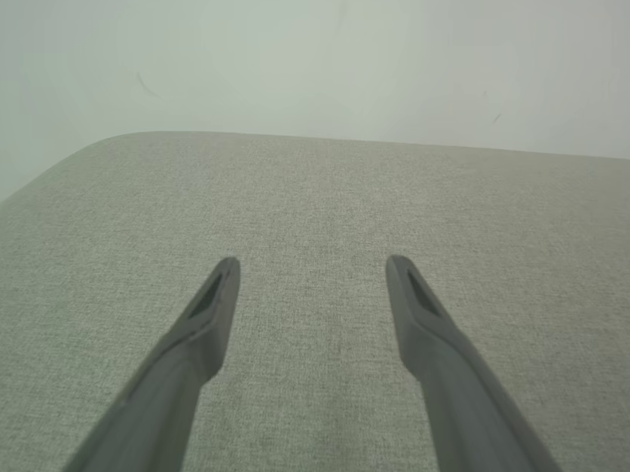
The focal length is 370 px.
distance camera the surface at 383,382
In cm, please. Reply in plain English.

The depth of the surface at 383,382 is 18.3 cm.

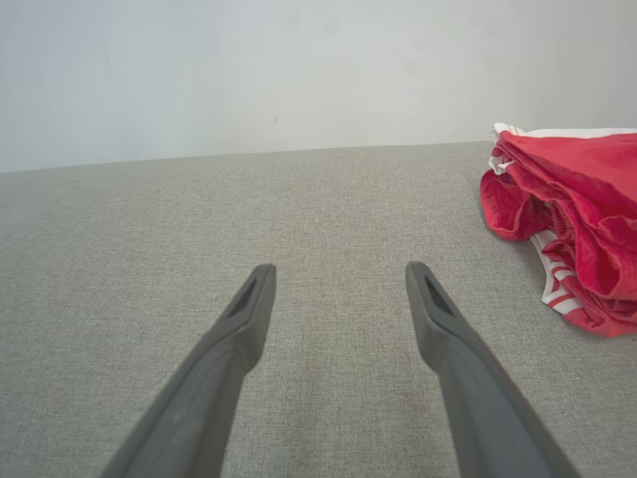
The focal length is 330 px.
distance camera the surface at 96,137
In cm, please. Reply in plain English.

The depth of the surface at 96,137 is 67.4 cm.

